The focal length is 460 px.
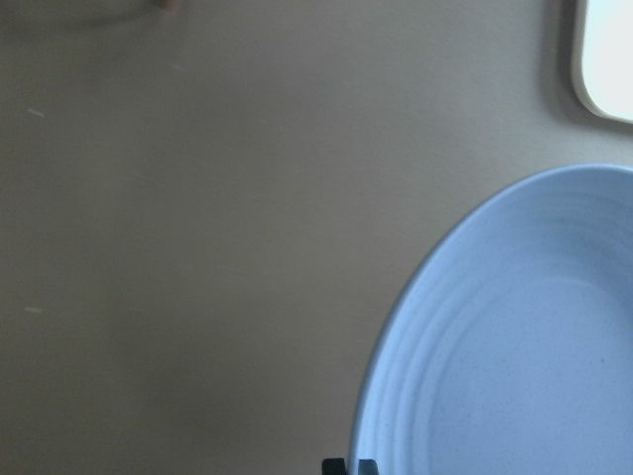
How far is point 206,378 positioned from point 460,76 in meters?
0.227

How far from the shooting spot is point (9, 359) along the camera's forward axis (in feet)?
0.642

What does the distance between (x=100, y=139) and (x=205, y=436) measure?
0.496 feet

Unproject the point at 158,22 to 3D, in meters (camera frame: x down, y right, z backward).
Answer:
(-0.101, -0.073, -0.212)

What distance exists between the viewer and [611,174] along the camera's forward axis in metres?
0.184

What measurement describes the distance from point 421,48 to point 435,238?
0.368 feet

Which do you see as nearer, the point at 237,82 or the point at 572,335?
the point at 572,335

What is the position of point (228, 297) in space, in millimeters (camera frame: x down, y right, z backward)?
(29, -44, -232)

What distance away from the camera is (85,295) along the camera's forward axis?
20.6cm

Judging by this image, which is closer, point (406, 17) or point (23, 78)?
point (23, 78)

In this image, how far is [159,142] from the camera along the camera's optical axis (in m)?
0.215

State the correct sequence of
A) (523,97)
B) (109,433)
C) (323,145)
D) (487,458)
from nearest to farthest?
(487,458)
(109,433)
(323,145)
(523,97)

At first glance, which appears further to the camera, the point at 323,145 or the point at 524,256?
the point at 323,145

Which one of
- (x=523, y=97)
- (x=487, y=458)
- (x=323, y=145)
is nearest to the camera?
(x=487, y=458)

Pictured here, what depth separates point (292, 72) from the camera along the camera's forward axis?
239 mm

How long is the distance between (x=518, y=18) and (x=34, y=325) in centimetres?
32.5

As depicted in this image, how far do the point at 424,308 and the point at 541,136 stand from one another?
0.199 metres

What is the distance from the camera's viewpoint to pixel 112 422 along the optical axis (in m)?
0.213

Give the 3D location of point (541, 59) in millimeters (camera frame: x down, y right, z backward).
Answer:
(-120, 150, -306)

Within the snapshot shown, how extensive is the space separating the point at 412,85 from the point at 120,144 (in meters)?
0.164

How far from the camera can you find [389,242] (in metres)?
0.267

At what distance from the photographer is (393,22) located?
26.1 cm

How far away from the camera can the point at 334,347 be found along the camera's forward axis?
0.256 meters
